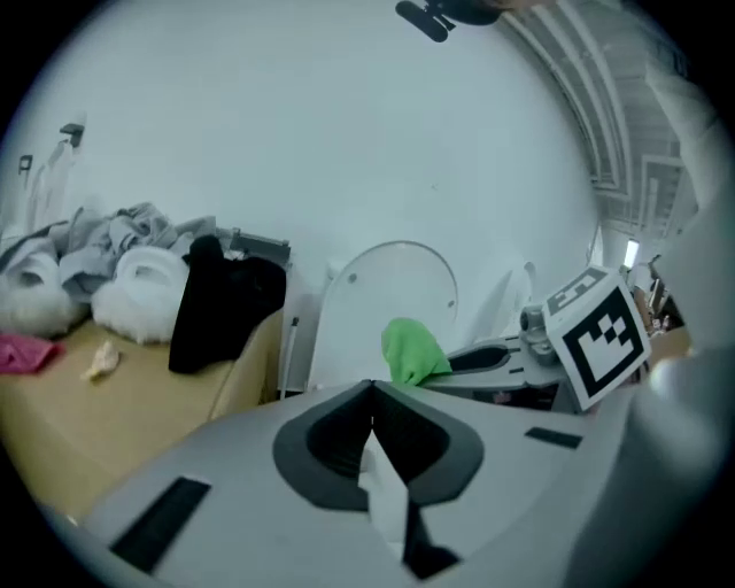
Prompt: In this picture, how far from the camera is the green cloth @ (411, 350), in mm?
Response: Approx. 168 millimeters.

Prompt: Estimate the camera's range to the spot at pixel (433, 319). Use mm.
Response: Approx. 436 millimeters.

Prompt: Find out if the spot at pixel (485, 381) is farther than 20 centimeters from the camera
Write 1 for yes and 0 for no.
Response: 0

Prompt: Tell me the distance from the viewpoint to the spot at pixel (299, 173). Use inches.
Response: Approx. 16.7 inches.

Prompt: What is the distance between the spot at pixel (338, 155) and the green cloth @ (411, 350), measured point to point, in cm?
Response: Approx. 55.9 centimeters.

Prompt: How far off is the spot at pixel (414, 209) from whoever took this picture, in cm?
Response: Approx. 55.3 centimeters.

